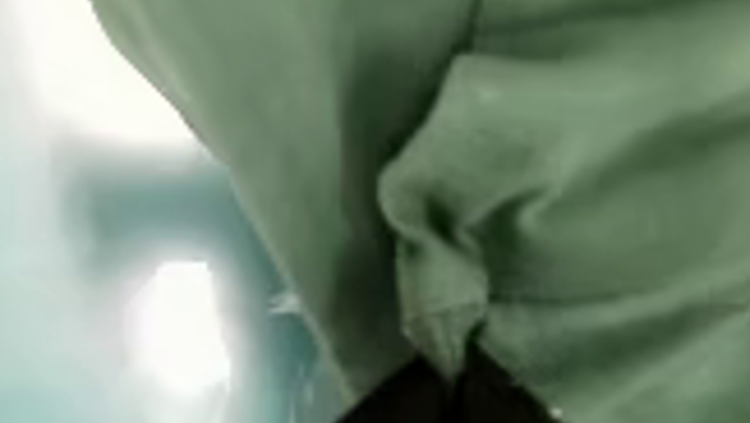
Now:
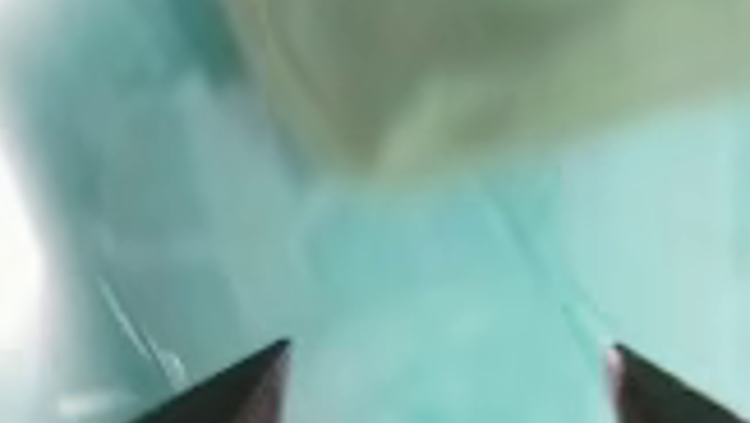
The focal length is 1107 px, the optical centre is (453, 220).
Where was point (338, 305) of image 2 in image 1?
out of view
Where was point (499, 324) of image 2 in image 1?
out of view
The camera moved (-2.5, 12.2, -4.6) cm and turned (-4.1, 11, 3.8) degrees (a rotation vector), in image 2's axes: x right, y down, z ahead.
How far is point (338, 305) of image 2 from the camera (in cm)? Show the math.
Same point in image 1: out of view, so can't triangulate
Depth: about 31.3 cm
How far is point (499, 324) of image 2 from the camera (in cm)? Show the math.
Same point in image 1: out of view, so can't triangulate
Depth: about 33.3 cm
